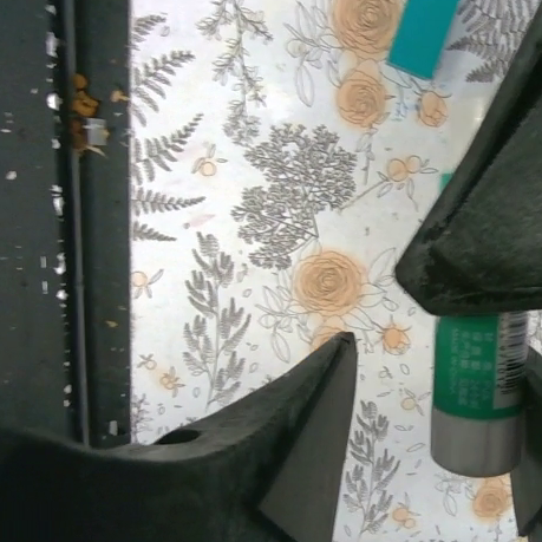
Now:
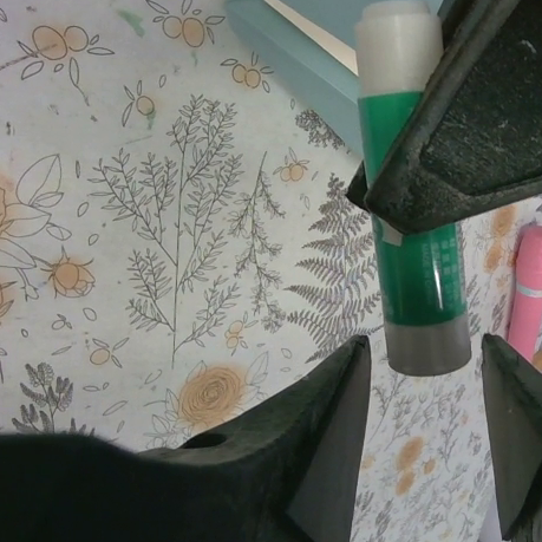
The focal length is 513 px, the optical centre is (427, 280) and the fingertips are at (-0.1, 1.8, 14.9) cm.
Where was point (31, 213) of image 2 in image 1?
[374, 290]
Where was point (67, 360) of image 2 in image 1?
[387, 402]
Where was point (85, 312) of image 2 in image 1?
[402, 367]
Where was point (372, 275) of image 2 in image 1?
out of view
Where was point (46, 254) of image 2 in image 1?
[380, 320]
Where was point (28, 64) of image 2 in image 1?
[383, 186]
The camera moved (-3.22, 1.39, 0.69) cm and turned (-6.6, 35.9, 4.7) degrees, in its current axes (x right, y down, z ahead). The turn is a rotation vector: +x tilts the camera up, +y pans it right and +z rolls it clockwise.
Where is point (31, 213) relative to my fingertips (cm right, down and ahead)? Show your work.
Match in image 1: (374, 290)
Lens distortion: too large to triangulate
Depth by eye ≈ 22.4 cm
Right of the camera ≈ -17.6 cm
Down from the camera ≈ -3.0 cm
From the fingertips = (right, down, depth) - fingertips = (-17.6, -3.0, 22.4) - (-0.1, 1.8, 14.9) = (-17.5, -4.8, 7.5) cm
Between the fingers? no
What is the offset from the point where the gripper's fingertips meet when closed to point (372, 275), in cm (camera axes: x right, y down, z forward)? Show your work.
Match in image 1: out of view, so can't triangulate
Depth by eye ≈ 40.1 cm
Right of the camera = (x - centre x) · depth / focal length = (372 - 427) · 40.1 / 513 = -4.3 cm
Down from the camera = (y - centre y) · depth / focal length = (275 - 280) · 40.1 / 513 = -0.4 cm
From the fingertips = (right, down, depth) - fingertips = (-4.3, -0.4, 40.1) - (-0.1, 1.8, 14.9) = (-4.2, -2.2, 25.2) cm
Between the fingers? no
